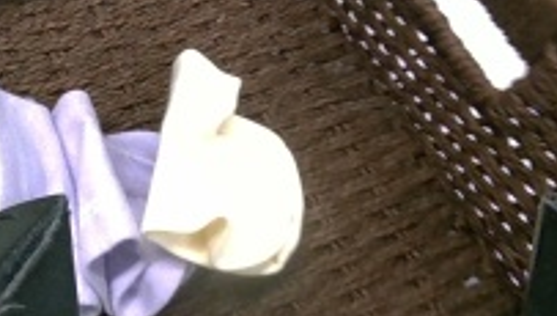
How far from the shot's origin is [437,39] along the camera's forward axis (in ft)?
0.82

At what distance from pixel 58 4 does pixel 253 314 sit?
0.17 m

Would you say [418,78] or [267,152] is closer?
[267,152]

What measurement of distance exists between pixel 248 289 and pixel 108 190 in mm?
76

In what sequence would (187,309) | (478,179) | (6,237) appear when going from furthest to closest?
(478,179) → (187,309) → (6,237)

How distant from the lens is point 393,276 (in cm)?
26.4

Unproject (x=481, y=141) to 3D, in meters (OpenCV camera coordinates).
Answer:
(0.083, -0.006, 0.249)

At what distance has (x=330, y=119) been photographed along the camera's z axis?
29.3 cm

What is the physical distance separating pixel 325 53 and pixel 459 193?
0.10 meters

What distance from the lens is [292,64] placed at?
303 millimetres

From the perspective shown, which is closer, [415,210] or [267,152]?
[267,152]

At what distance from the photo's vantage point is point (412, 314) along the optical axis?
25.9cm

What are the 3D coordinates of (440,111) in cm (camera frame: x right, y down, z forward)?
(7.1, -2.0, 26.8)

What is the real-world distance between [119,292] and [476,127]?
6.15 inches

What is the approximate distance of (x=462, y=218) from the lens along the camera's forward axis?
0.918 feet

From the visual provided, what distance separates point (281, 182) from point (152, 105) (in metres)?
0.08

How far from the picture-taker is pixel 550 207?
0.09m

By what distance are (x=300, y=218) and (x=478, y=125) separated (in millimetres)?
82

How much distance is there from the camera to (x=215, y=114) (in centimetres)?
24.3

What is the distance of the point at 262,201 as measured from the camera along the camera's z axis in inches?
9.03

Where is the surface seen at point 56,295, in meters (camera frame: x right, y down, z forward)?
(-0.033, 0.021, 0.086)

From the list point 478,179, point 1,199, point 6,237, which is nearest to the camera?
point 6,237

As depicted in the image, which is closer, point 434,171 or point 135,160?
point 135,160
